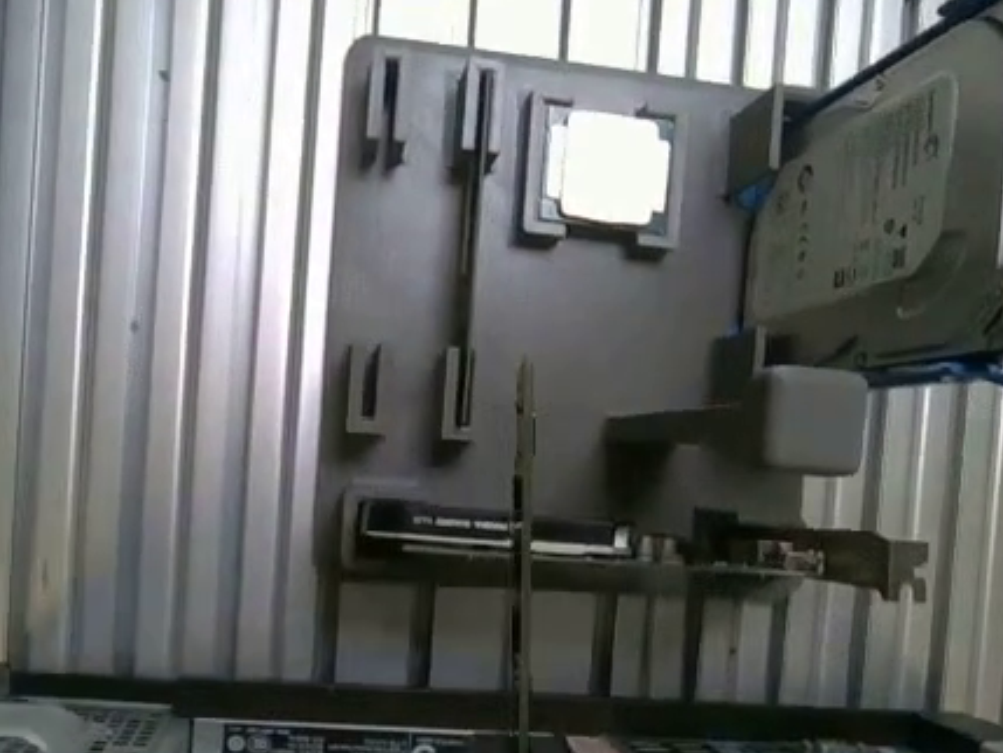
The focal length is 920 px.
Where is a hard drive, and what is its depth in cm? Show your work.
Position in the image: (915, 218)
Edges: (909, 378), (940, 24)
Size in the image = sqrt((940 - 909)**2 + (378 - 24)**2) = 355 px
Actual size ~ 10.6 cm
Distance = focal length * actual size / size in the image = 920 * 10.6 / 355 = 27.5 cm
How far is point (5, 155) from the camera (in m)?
0.346
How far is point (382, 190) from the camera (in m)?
0.361
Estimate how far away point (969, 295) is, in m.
0.251
